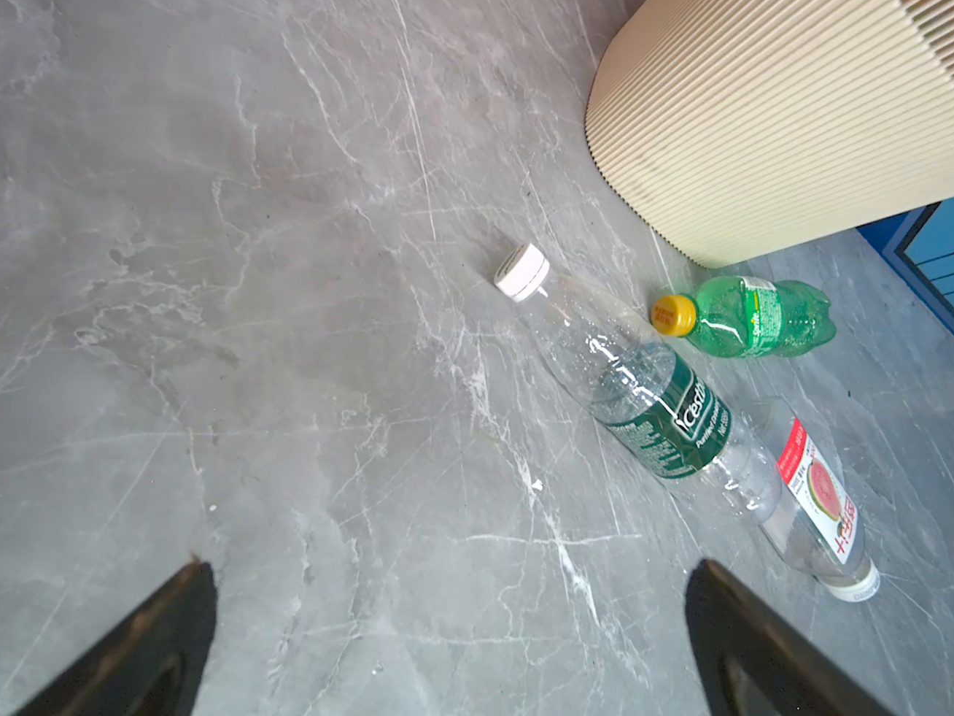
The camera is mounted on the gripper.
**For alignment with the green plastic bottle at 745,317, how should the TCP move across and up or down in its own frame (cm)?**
right 22.8, then down 8.5

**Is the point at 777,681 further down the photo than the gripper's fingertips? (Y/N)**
Y

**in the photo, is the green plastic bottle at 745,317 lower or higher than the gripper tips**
higher

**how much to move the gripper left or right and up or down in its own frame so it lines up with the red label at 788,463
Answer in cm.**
right 25.1, then down 16.8

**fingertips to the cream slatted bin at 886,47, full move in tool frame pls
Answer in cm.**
right 22.5, then up 8.8, then forward 21.6

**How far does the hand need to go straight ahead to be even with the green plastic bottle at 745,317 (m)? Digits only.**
0.271

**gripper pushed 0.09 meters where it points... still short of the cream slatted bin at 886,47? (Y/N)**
Y

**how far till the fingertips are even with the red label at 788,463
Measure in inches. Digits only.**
8.3

